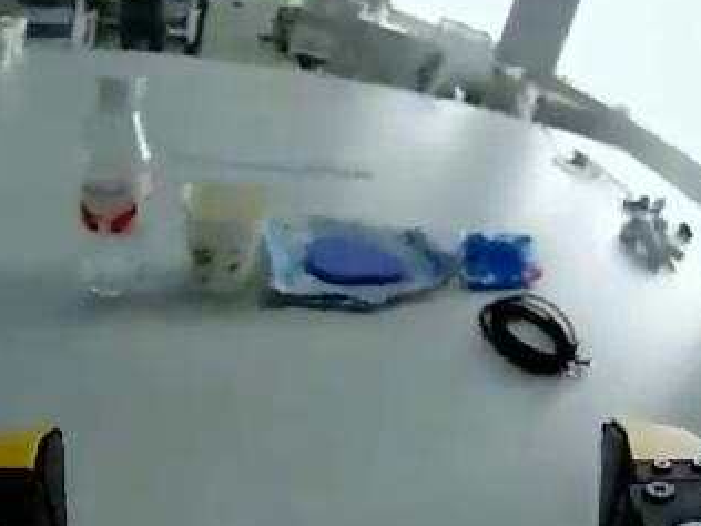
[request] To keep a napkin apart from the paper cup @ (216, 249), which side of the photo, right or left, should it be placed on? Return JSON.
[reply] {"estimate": "right"}
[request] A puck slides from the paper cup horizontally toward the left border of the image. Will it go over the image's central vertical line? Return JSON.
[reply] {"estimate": "no"}
